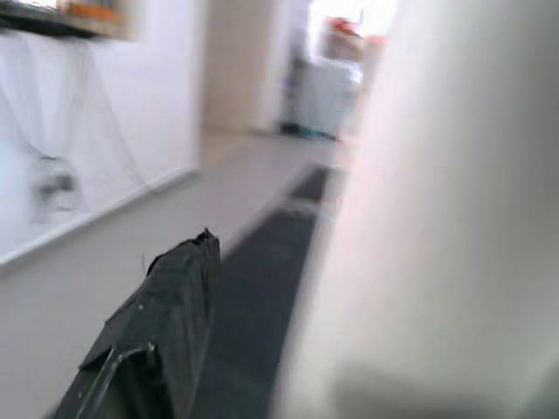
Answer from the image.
Between pixel [161, 381] and pixel [272, 220], which is at greater depth? Answer in a sentence. The farther one is pixel [272, 220].
Please tell me whether pixel [203, 333] or pixel [215, 242] is farther from the camera. Answer in a sentence. Pixel [215, 242] is the farther one.
Please give distance of pixel [272, 220] from pixel [203, 333]. Tell me briefly. ~45.1 cm
From the camera, how far is pixel [164, 308]? Answer in a sentence. That's 7.0 cm.
how far apart pixel [215, 242] and pixel [161, 381]
Answer in a sentence. That's roughly 4.5 cm.
For the log: distance between pixel [201, 361] and pixel [148, 362]? Tell me briefly. ~1.8 cm
From this vantage point, how far off is pixel [201, 361]? Answer in a sentence. I'd say 7.9 cm.
Is pixel [148, 362] at less than 4 cm from the camera? True or false? False.
